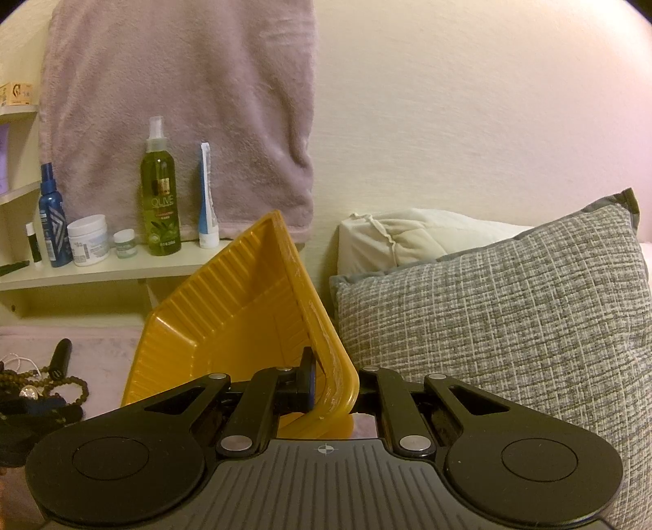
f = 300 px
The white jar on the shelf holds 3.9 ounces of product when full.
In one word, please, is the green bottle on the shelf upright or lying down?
Upright
Is the spot at (117, 246) farther from the camera than the spot at (460, 336), or is it the other way around?
The spot at (117, 246).
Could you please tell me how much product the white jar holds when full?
3.9 ounces
How much distance separates the camera from the spot at (415, 389)? (in m)
0.081 meters.
Of the two, the grey woven pillow at (509, 326) and the cream pillow at (407, 236), which is closest to the camera?
The grey woven pillow.
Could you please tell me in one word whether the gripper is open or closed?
Closed
Compute the depth of the pink towel at (183, 102) in camera coordinates. (in m)
0.308 meters.
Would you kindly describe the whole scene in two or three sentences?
A black gripper is at a yellow plastic container in front of a pale wall. On the left, bottles, jars and a tube stand on a white shelf in front of a hanging mauve-pink towel, with beaded items below. On the right, a grey woven pillow rests in front of a cream one.
